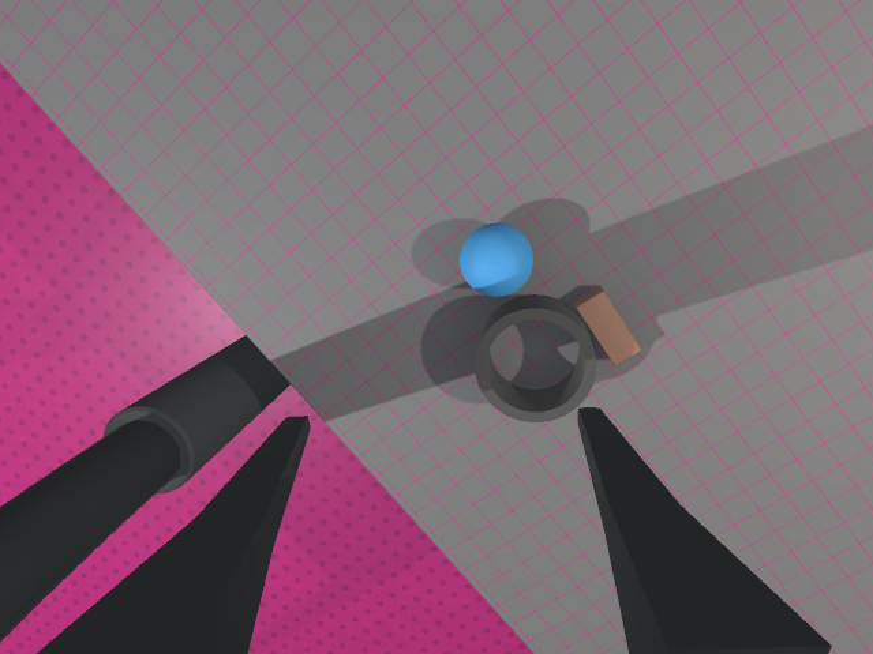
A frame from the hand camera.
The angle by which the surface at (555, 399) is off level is 89°.
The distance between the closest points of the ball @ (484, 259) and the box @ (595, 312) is 46 mm.
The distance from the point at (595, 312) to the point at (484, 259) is 104 mm.
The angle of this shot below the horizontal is 72°.
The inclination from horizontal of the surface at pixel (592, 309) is 0°.
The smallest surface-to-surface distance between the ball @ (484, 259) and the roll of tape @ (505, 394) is 10 mm.
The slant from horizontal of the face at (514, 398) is 90°.
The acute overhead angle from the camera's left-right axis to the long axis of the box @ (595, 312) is 54°.
